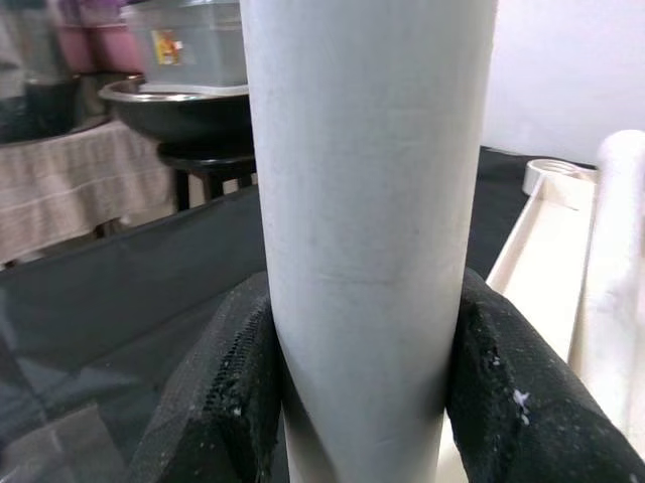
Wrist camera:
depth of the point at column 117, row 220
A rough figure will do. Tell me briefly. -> Looks like 92 centimeters.
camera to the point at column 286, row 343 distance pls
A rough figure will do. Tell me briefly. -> Looks like 7 centimeters.
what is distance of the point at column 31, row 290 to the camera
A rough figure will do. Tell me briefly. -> Roughly 31 centimeters.
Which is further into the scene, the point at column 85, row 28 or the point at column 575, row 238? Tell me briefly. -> The point at column 85, row 28 is further away.
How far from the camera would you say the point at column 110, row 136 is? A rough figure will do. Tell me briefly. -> 81 centimeters, roughly.
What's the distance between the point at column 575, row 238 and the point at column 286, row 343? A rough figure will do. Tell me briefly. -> Around 33 centimeters, point to point.
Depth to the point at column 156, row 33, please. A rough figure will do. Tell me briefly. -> That's 68 centimeters.
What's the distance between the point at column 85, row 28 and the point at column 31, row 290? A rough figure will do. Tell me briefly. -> Close to 78 centimeters.
